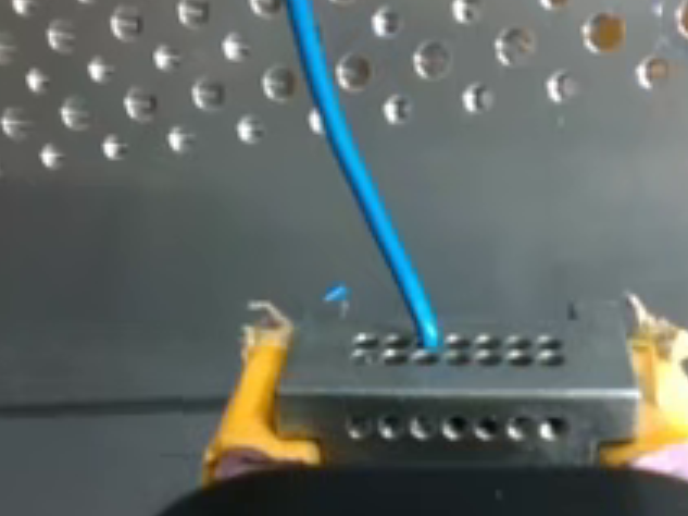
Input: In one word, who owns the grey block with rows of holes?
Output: Unknown
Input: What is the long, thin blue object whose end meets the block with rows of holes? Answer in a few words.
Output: A blue wire or cable
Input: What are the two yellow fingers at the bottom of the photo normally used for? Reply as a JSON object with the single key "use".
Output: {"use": "gripping and holding objects"}
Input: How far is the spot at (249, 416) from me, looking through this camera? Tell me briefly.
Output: About 4.7 inches from the camera.
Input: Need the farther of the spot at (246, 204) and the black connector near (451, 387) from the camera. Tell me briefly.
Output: The spot at (246, 204) is more distant.
